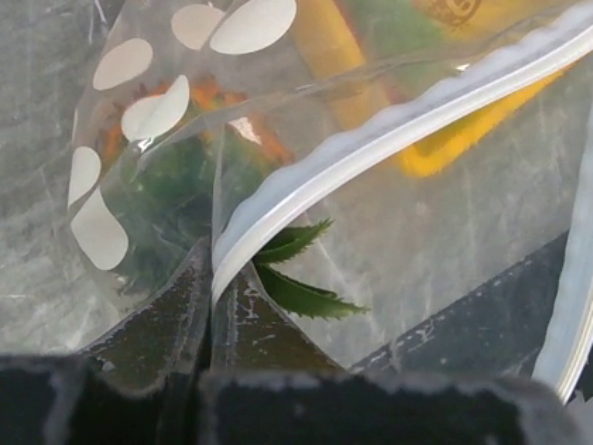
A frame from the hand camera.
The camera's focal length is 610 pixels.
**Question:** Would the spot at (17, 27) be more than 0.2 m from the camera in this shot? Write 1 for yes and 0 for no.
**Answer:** 1

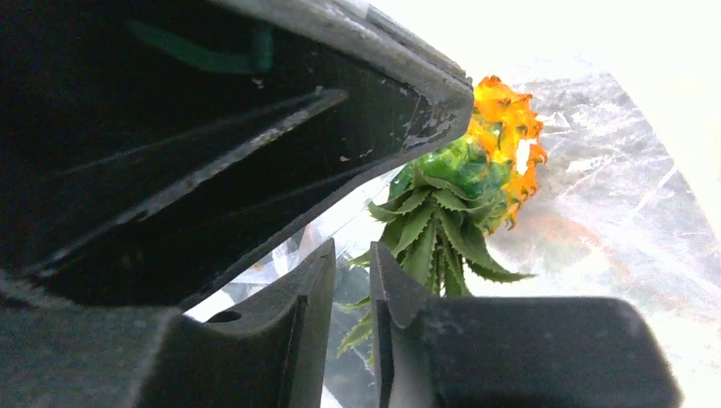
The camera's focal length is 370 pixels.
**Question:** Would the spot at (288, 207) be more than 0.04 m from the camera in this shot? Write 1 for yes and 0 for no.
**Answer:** 1

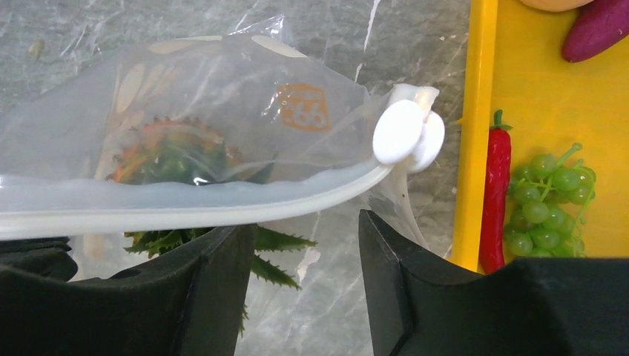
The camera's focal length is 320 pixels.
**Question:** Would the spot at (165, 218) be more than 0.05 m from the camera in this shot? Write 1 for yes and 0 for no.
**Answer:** 1

